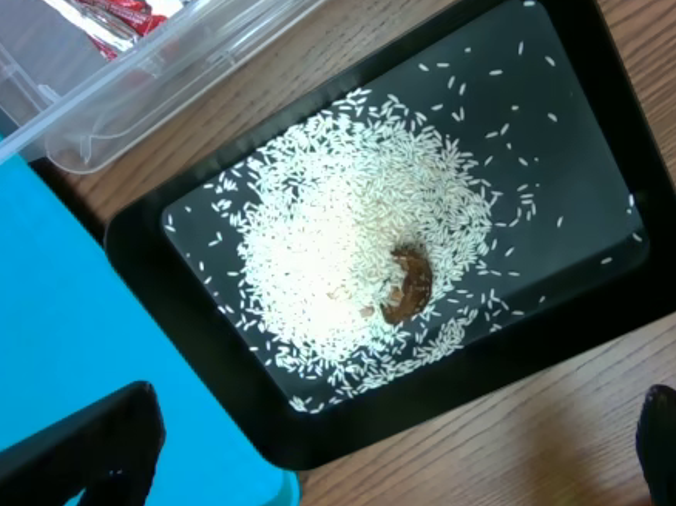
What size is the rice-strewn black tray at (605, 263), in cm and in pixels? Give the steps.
Real size ≈ 27.3 cm
Edge pixels: (202, 379), (640, 110)
Size in pixels = √((640 - 202)² + (379 - 110)²) = 514 px
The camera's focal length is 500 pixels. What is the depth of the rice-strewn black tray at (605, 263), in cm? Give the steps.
Distance = focal length · real size / size in pixels = 500 · 27.3 / 514 = 26.6 cm
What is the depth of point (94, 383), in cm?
33.7
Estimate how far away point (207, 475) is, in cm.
35.8
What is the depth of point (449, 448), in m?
0.345
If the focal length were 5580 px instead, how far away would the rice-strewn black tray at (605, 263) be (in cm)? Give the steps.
Distance = focal length · real size / size in pixels = 5580 · 27.3 / 514 = 296.4 cm
